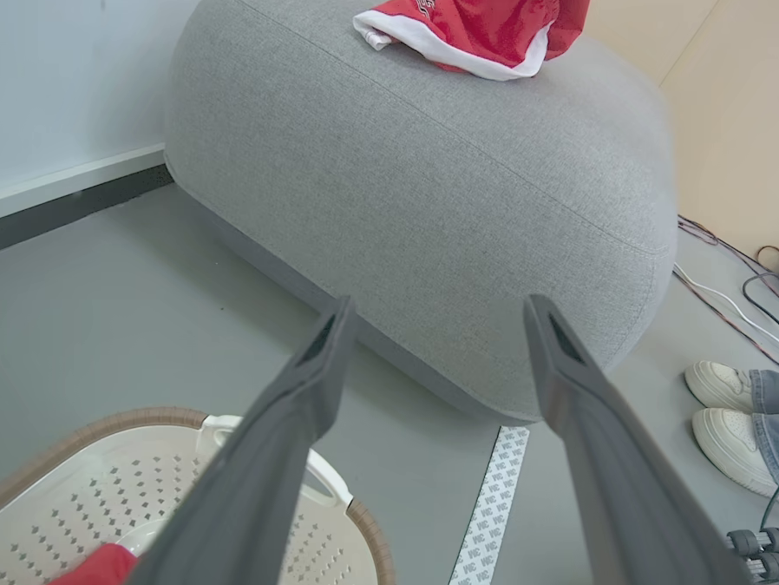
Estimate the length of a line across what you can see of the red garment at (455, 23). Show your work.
True size ≈ 23.1 cm
Opposite edges: (354, 23), (583, 23)
Size in the image = 583 - 354 = 229 px
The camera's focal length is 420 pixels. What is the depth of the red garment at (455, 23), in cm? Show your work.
Distance = focal length × true size / size in the image = 420 × 23.1 / 229 = 42.4 cm
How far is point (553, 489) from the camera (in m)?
0.545
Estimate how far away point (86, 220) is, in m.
0.530
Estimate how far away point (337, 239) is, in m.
0.436
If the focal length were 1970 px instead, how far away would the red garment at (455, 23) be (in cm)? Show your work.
Distance = focal length × true size / size in the image = 1970 × 23.1 / 229 = 198.7 cm
